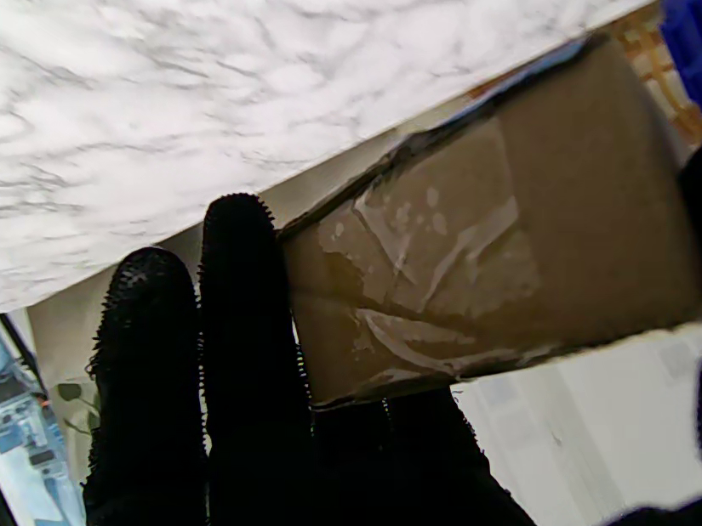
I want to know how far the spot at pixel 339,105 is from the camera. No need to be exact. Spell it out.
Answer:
thirty-seven centimetres
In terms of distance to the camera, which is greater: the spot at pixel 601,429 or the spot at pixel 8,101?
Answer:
the spot at pixel 601,429
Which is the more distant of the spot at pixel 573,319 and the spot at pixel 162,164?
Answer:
the spot at pixel 162,164
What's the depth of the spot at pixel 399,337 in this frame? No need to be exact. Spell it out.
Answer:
nine centimetres
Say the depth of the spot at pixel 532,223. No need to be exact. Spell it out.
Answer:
seven centimetres
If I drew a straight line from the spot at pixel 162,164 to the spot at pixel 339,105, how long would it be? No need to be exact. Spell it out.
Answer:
fourteen centimetres
